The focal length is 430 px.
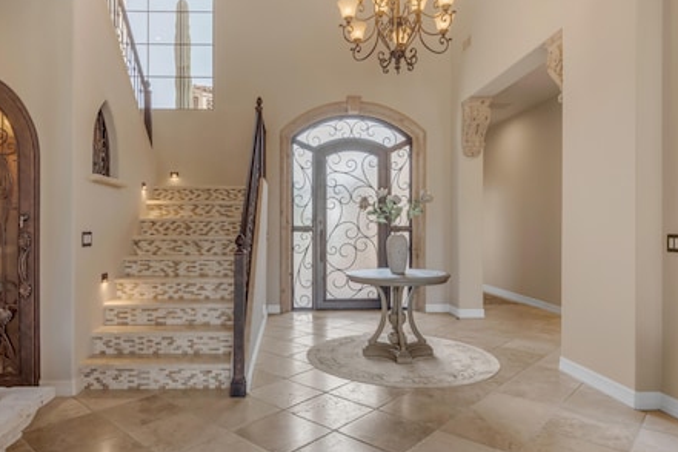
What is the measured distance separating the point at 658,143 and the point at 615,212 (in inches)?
20.8

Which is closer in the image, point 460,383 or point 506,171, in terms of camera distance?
point 460,383

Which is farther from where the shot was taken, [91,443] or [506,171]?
[506,171]

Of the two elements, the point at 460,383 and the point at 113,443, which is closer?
the point at 113,443

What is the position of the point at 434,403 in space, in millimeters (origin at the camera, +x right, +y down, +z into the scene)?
(665, 1272, 3066)

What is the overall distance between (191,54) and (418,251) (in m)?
4.49

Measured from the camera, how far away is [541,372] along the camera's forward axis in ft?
12.6

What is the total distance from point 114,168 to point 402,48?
116 inches

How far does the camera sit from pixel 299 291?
641cm

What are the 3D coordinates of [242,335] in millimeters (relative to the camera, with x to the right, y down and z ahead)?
(-741, 832, 3129)

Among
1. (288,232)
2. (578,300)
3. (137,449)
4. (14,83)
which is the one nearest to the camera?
(137,449)

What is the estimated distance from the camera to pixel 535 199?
7.42 metres

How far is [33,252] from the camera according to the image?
302 cm

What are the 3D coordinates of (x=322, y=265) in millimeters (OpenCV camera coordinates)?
(-287, 609, 6501)

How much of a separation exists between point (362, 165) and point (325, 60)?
1.62 m

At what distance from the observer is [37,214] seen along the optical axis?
9.99 feet

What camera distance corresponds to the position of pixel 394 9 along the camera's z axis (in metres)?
3.78

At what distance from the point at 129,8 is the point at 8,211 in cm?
451

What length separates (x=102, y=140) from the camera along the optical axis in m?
3.93

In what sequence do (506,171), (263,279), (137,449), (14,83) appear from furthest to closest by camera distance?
(506,171)
(263,279)
(14,83)
(137,449)

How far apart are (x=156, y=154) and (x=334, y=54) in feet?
9.76

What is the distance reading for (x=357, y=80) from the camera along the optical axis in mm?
6412

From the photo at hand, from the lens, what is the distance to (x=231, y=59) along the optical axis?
6.20 meters
